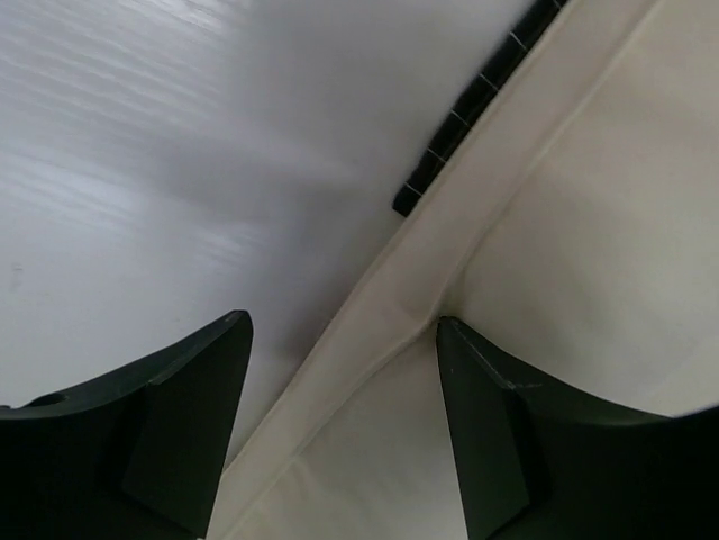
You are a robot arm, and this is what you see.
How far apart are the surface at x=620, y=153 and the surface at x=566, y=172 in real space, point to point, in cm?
around 1.7cm

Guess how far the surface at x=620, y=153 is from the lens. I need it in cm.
around 13.6cm

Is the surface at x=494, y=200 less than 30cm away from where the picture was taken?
yes

